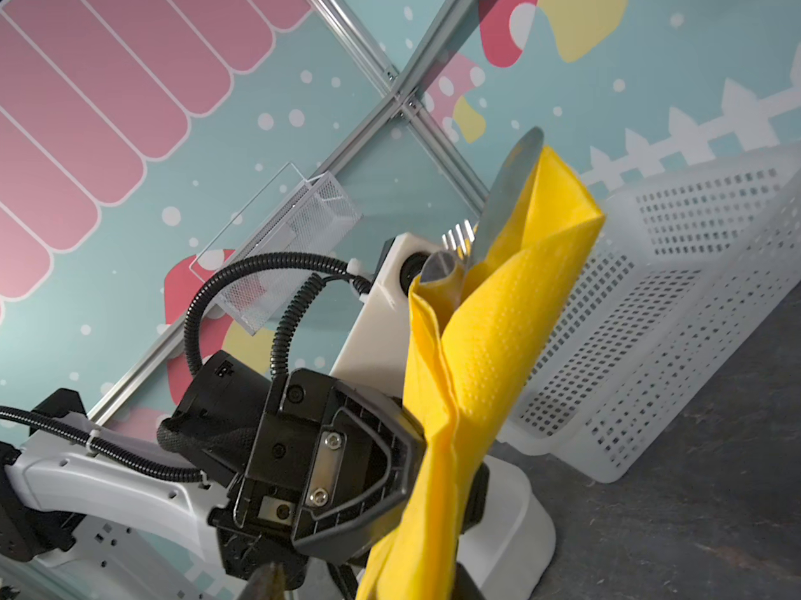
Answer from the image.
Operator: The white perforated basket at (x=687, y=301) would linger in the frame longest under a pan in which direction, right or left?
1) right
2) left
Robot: 1
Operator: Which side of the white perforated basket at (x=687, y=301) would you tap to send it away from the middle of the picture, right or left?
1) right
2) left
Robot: 2
